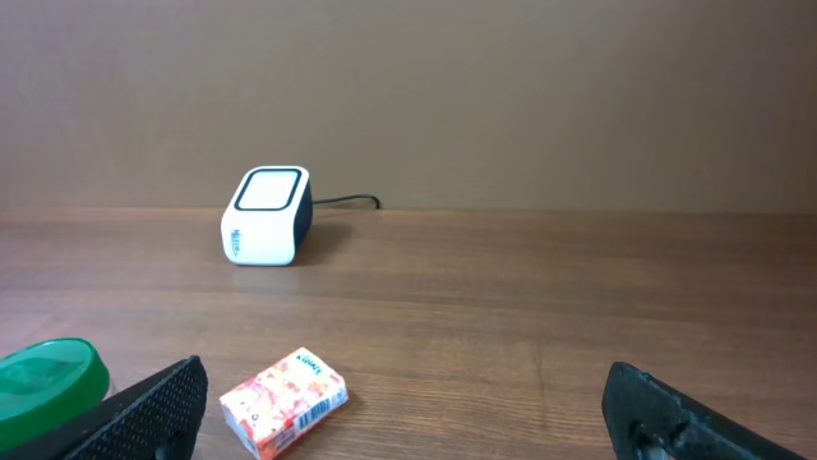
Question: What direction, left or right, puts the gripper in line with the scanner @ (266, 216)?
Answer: Left.

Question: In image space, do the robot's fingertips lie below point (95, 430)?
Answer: No.

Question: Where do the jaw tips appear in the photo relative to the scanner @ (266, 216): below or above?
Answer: Below.

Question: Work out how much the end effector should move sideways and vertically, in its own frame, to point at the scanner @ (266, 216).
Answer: Left: 16.5cm, then down: 11.8cm.

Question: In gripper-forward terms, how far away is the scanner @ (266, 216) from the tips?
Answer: About 37.5cm.

